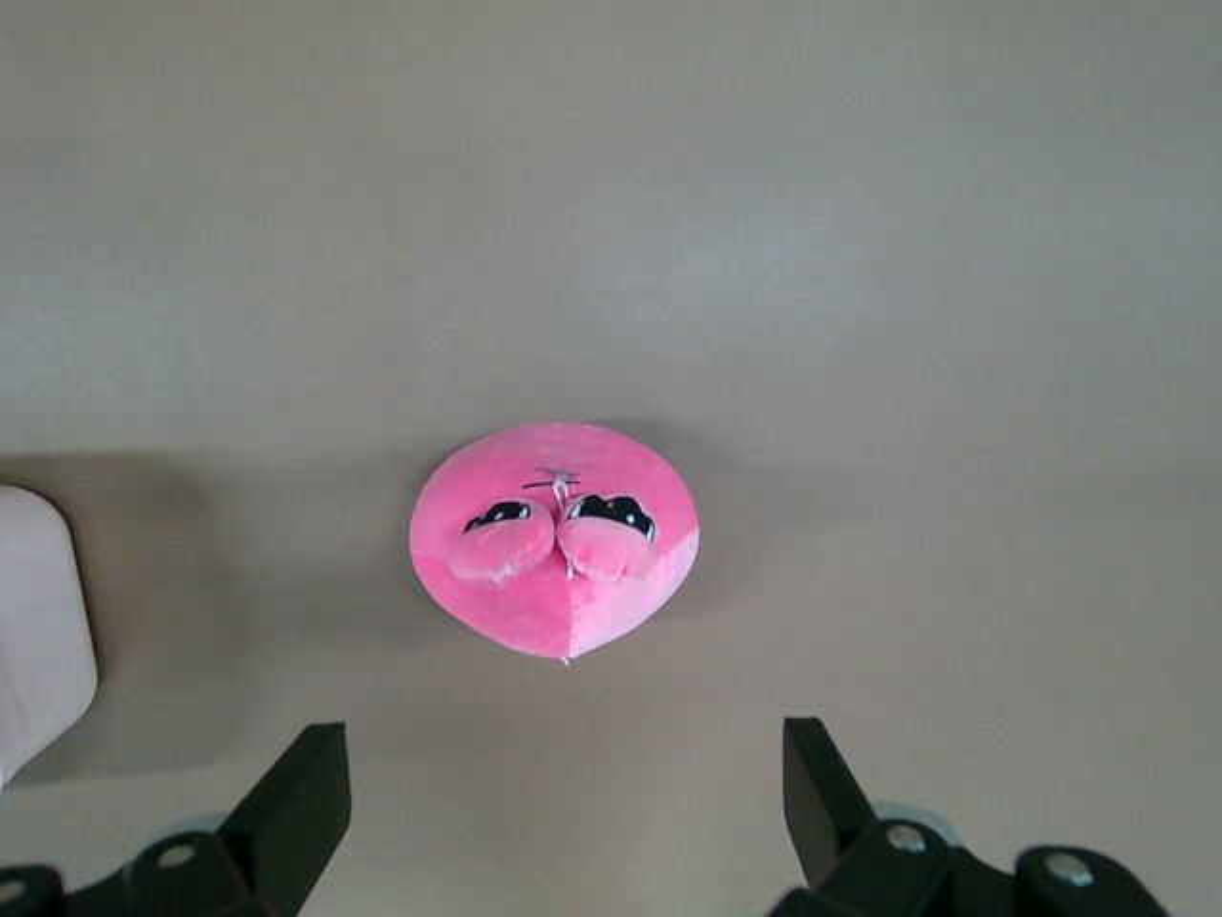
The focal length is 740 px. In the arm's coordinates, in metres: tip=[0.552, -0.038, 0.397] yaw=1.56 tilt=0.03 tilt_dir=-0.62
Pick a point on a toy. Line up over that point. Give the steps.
Toy: pixel (554, 530)
Where the gripper would land: (598, 512)
Gap right in the image ≈ -0.024 m
Gap up in the image ≈ -0.010 m
Image right, in the arm's axes = (cos(yaw), sin(yaw)) = (cos(1.56), sin(1.56)) = (0.011, 1.000)
Image up, in the arm's axes = (-sin(yaw), cos(yaw)) = (-1.000, 0.011)
Move = gap right × image right + gap up × image up = -0.024 × (0.011, 1.000) + (-0.010) × (-1.000, 0.011) = (0.010, -0.024) m
Goal = tip + move = (0.552, -0.038) + (0.010, -0.024) = (0.562, -0.062) m
Length of the move = √(0.010² + (-0.024)²) = 0.026 m
Lined up to begin with (within 0.02 m)? 0.026 ≥ 0.02, so no
